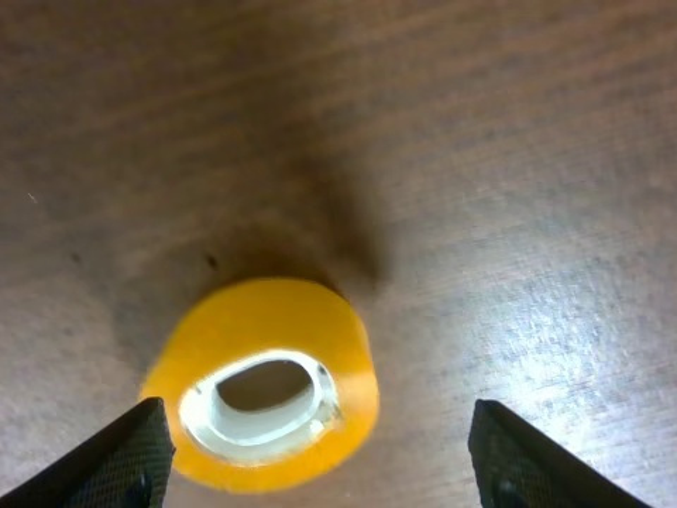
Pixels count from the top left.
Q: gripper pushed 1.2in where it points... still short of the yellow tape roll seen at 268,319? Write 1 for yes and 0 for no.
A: 0
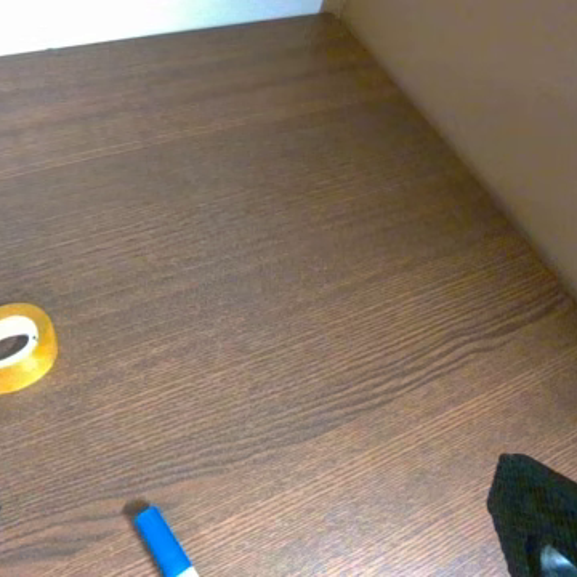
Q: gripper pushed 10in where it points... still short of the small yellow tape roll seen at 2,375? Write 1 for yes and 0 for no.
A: 0
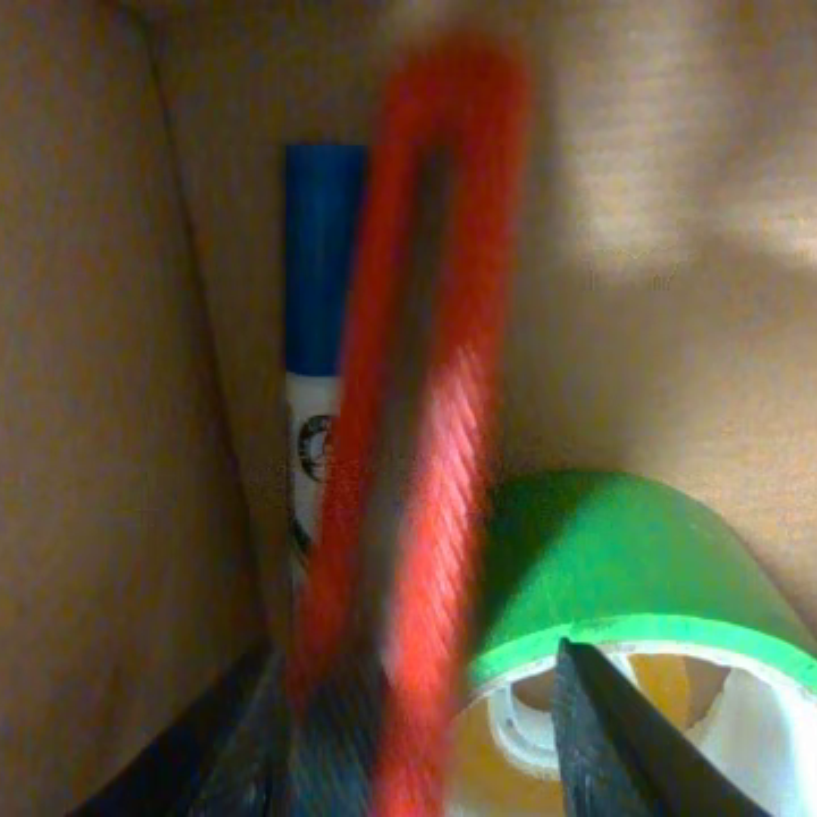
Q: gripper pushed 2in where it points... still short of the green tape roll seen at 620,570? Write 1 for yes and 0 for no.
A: 0
